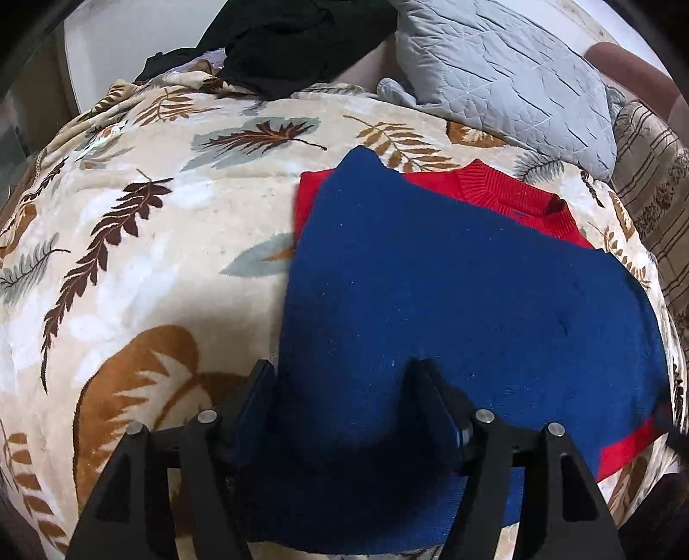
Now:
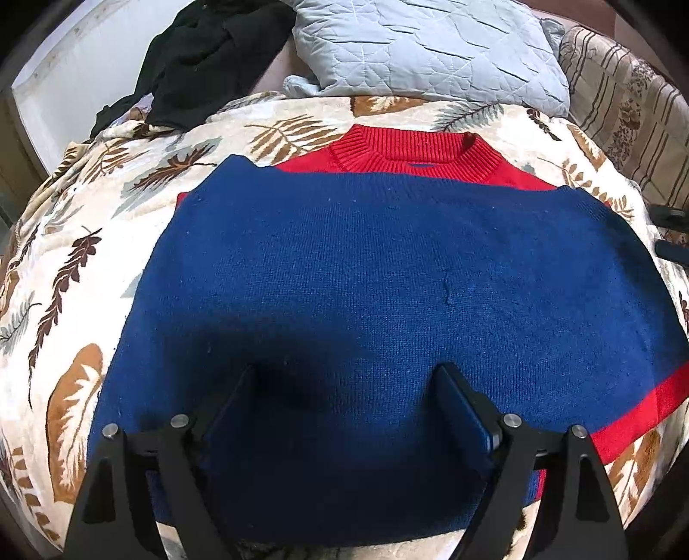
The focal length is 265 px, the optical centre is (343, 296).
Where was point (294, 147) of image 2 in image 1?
[405, 157]
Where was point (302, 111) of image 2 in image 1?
[401, 120]
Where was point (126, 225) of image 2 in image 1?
[213, 183]
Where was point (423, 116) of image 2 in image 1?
[505, 159]
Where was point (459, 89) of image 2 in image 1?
[534, 140]
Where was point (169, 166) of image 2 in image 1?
[259, 131]
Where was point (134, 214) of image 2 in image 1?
[225, 174]
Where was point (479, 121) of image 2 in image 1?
[545, 175]
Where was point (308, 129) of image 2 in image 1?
[414, 143]
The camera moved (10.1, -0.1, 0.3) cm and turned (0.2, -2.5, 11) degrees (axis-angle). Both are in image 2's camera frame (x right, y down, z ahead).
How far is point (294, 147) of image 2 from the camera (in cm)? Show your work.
Match in image 1: (405, 157)
Lens distortion: too large to triangulate
Estimated depth: about 24.8 cm
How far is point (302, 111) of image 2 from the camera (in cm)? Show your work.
Match in image 1: (401, 120)
Lens distortion: too large to triangulate
Estimated depth: about 29.1 cm
